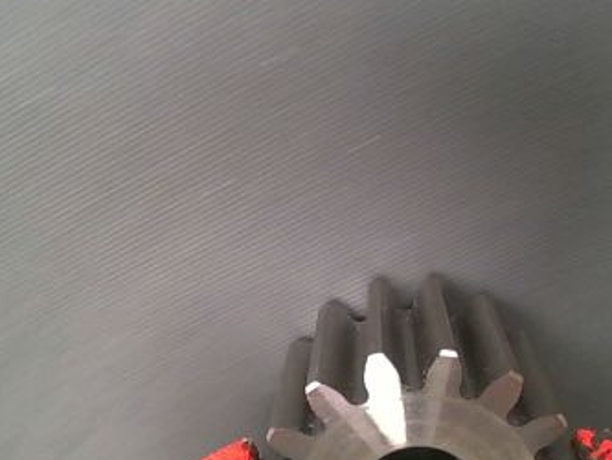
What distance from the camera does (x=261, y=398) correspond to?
0.117 meters

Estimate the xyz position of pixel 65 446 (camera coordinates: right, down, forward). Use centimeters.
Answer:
(-4.2, 3.8, 12.3)

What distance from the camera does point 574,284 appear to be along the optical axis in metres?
0.107

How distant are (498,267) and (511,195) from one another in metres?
0.011

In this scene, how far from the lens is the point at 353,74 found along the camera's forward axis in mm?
100

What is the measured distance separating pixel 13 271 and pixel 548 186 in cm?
8.2

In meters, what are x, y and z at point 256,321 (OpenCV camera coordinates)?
(-0.008, 0.015, 0.112)

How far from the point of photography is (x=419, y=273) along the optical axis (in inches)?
4.24

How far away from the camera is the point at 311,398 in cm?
8.4

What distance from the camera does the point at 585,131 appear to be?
0.327 ft

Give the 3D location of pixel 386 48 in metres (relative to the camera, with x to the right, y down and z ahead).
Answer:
(0.011, -0.025, 0.099)

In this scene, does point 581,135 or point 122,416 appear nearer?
point 581,135

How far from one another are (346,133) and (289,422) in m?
0.042

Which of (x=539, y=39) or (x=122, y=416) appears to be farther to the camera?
(x=122, y=416)

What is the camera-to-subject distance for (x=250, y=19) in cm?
9.9

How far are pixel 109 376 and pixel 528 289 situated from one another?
69 mm

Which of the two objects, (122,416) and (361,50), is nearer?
(361,50)

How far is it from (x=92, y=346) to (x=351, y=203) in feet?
0.160

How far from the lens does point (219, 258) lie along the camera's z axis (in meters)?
0.110

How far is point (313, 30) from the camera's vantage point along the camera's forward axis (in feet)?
0.324

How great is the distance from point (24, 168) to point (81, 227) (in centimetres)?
1.1
